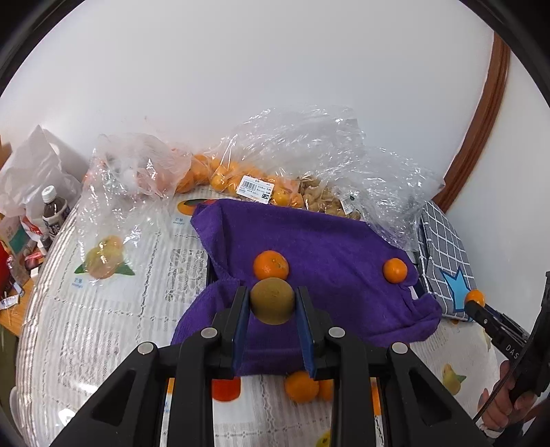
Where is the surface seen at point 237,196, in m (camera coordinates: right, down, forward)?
(-0.061, -0.073, 0.359)

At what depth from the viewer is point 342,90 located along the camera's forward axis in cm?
34.3

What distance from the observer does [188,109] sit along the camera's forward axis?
33.0cm

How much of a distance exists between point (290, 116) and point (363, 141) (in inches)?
8.65

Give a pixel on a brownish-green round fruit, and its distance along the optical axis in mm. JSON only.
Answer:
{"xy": [272, 299], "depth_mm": 107}

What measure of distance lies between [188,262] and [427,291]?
40.2 cm

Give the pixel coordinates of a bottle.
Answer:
(53, 208)

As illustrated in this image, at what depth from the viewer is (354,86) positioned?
335 millimetres

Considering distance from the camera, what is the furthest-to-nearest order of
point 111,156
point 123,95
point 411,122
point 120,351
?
point 411,122, point 123,95, point 111,156, point 120,351

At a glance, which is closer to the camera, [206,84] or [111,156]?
[111,156]

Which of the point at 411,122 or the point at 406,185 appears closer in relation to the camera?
the point at 406,185

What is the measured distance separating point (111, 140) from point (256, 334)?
0.353m

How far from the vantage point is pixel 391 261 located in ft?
1.003

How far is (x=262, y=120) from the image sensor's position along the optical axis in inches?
12.84

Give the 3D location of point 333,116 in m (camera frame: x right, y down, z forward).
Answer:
(0.095, -0.189, 0.278)

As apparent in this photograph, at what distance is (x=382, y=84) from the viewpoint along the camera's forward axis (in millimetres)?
329

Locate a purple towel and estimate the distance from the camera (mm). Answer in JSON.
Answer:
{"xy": [330, 241], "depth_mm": 338}

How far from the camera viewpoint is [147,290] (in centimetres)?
20.1

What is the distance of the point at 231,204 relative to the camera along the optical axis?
0.288 meters

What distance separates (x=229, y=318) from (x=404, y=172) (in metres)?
0.345
